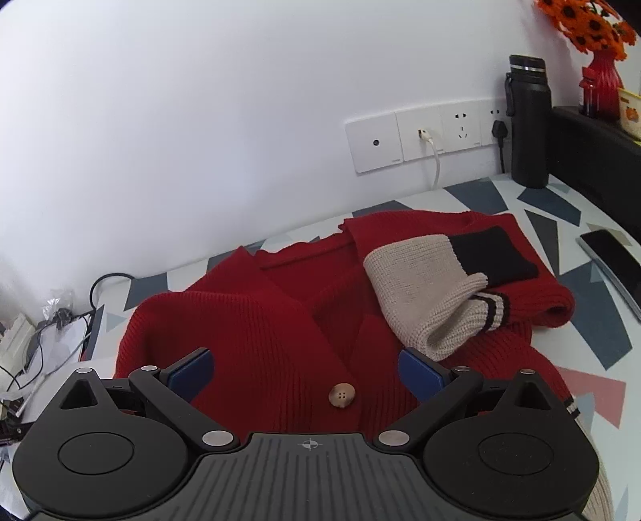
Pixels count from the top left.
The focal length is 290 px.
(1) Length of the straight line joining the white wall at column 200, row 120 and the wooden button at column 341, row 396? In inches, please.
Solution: Roughly 15.8 inches.
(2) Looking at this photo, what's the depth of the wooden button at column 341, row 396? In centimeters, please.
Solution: 23.4 centimeters from the camera.
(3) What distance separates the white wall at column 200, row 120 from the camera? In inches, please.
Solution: It's roughly 14.6 inches from the lens.
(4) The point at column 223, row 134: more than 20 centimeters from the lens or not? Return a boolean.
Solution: True
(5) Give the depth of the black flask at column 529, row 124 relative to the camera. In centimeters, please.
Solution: The black flask at column 529, row 124 sits about 33.3 centimeters away.
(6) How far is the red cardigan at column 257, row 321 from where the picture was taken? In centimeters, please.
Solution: Roughly 30.6 centimeters from the viewpoint.
